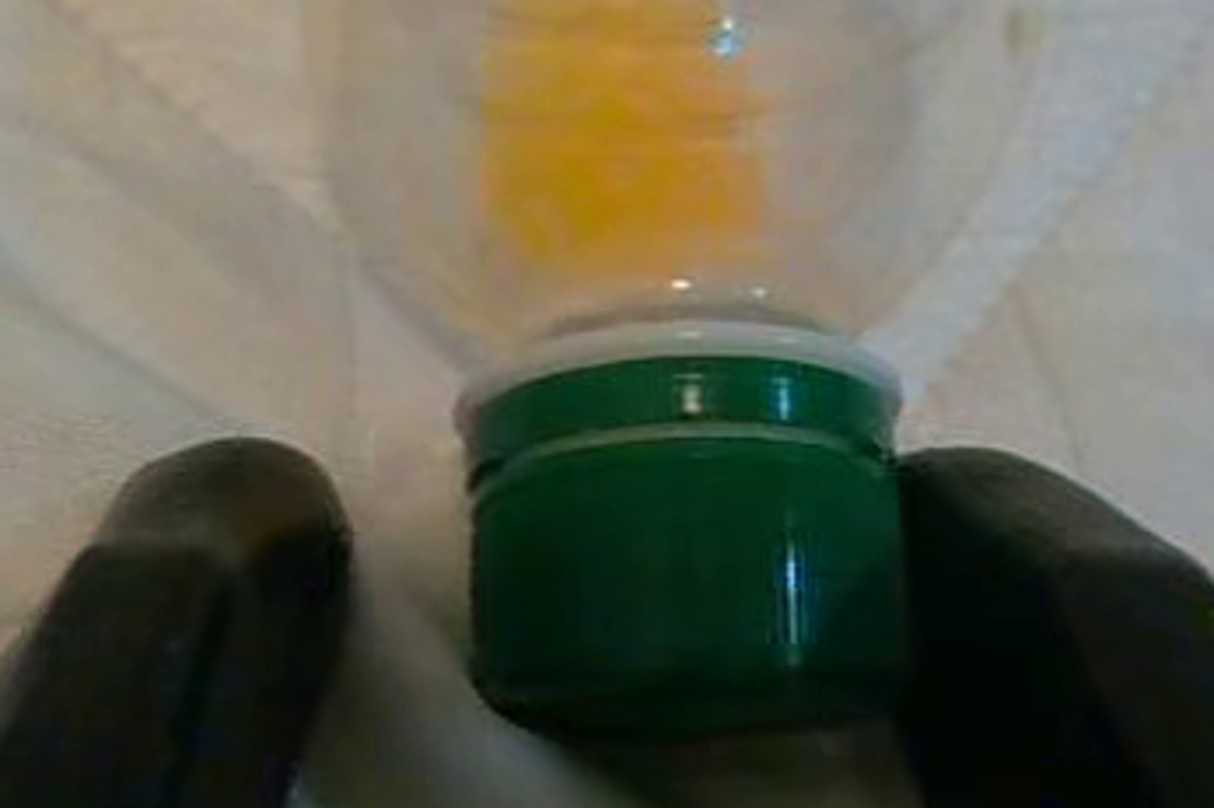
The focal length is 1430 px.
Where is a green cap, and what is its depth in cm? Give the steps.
Position in the image: (683, 484)
Edge pixels: (473, 535), (897, 522)
Apparent size = √((897 - 473)² + (535 - 522)²) = 424 px
Actual size ≈ 2.7 cm
Depth = focal length · actual size / apparent size = 1430 · 2.7 / 424 = 9.1 cm
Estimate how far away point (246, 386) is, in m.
0.10
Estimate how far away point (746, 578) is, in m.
0.08
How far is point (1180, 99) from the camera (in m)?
0.12
